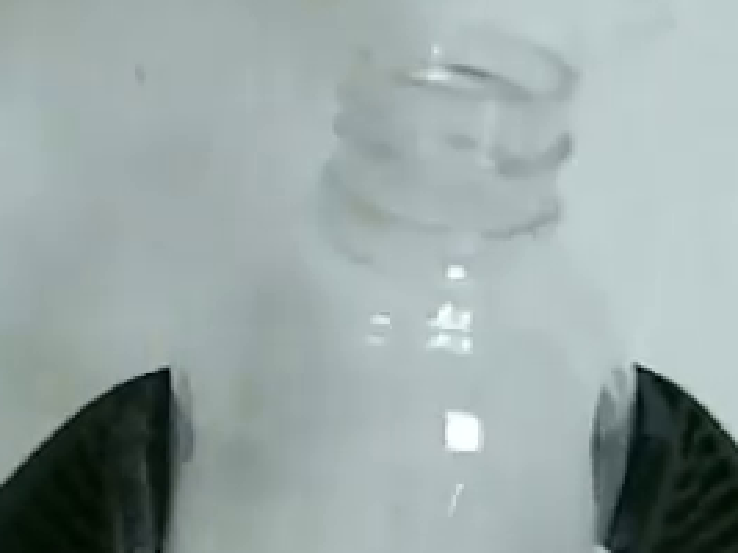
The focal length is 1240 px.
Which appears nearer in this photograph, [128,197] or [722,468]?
[722,468]

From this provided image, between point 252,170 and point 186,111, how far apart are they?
1.2 centimetres

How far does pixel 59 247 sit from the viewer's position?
18.4 centimetres

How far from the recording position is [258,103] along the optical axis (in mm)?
174

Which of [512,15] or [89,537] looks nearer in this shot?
[89,537]

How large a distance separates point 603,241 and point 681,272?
0.041 feet

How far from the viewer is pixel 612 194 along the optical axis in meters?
0.176

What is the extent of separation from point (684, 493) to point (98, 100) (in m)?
0.100

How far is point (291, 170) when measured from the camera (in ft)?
0.582

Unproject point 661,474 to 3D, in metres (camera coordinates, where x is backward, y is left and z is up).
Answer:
(-0.122, -0.029, -0.020)

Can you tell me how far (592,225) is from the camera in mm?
178

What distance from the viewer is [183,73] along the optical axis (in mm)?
173

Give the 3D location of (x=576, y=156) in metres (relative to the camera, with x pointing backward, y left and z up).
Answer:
(-0.174, -0.029, 0.017)

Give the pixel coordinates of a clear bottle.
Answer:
[443,452]

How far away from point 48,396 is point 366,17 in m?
0.077

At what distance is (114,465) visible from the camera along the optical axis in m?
0.120

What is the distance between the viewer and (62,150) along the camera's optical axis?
0.178 meters
